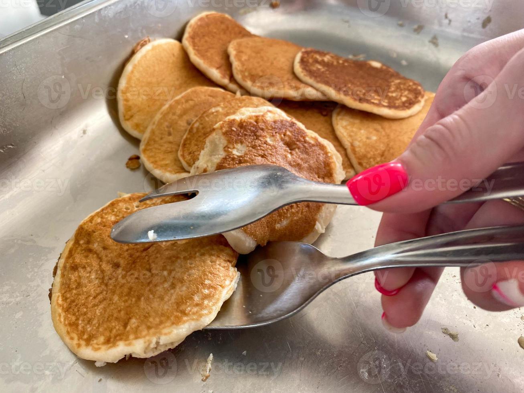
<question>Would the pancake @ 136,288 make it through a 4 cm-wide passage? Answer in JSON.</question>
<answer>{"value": false}</answer>
